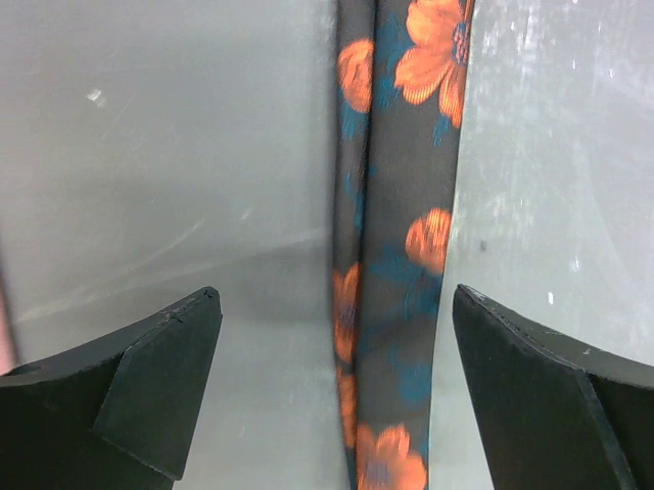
(1) find the forward offset of the fabric at 403,48 from the fingertips along the approach axis
Answer in a sentence.
Solution: That'd be 6.0 cm.
(2) How big is the sideways gap from the hand to the fabric at 403,48, and which way? Answer in a sentence.
Solution: That's 2.3 cm to the right.
